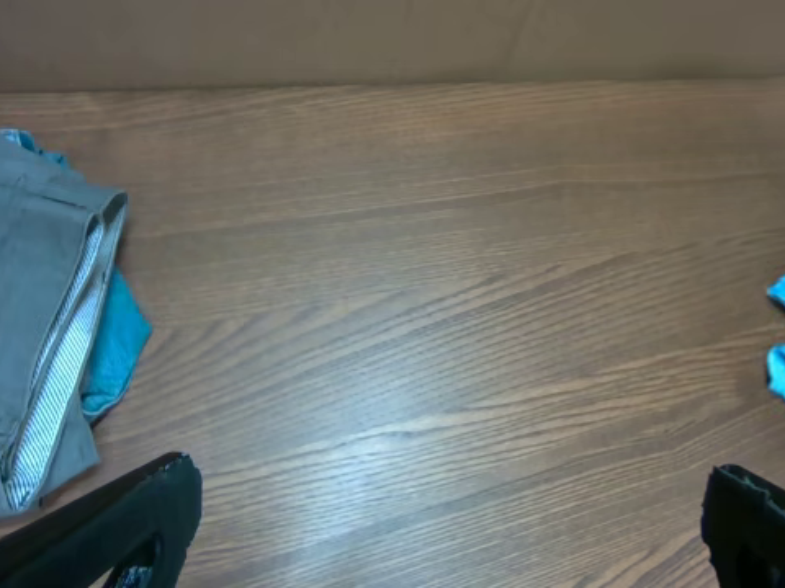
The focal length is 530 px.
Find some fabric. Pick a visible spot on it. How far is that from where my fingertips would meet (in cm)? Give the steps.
Where the fingertips would meet: at (449, 483), depth ~ 9.5 cm
Fabric: at (25, 226), depth ~ 33.0 cm
Forward = object depth - fingertip depth = 33.0 - 9.5 = 23.5 cm
Right of the fingertips ~ -26.9 cm
Down from the fingertips ~ -7.7 cm
Total distance = sqrt(forward**2 + right**2 + down**2) = sqrt(23.5**2 + (-26.9)**2 + (-7.7)**2) = 36.5 cm
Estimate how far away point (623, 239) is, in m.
0.61
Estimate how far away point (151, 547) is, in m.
0.08
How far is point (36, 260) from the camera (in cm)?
32.9
